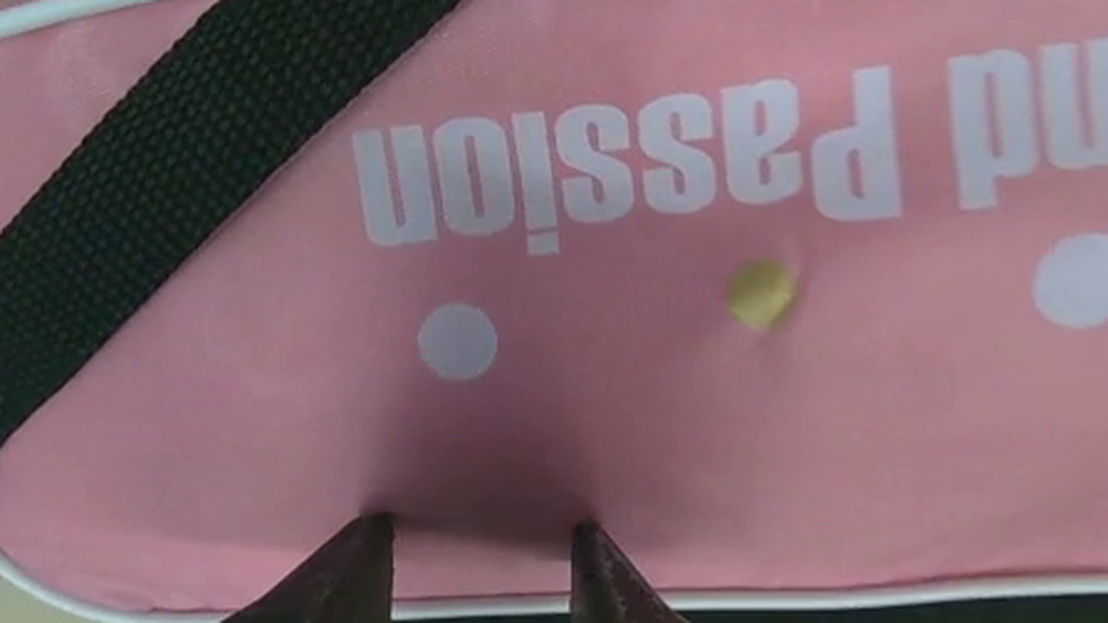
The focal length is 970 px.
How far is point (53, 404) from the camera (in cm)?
15.4
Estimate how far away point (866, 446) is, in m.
0.147
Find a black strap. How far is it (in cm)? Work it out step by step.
Location: (300, 38)
Edge pixels: (200, 21), (309, 136)
Apparent size = √((309 − 200)² + (136 − 21)²) = 158 px
True size ≈ 1.9 cm
Depth = focal length × true size / apparent size = 970 × 1.9 / 158 = 11.7 cm
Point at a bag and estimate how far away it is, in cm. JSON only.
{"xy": [809, 213], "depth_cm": 13.2}
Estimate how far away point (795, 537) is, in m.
0.157
